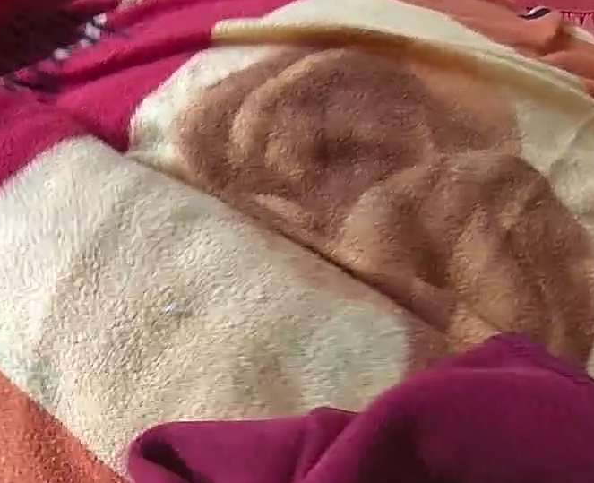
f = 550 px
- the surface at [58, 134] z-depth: 18.5 cm.
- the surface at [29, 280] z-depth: 14.8 cm.
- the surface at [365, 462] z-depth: 9.5 cm.
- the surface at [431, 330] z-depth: 16.0 cm.
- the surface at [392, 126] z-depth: 20.8 cm.
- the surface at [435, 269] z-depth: 19.6 cm.
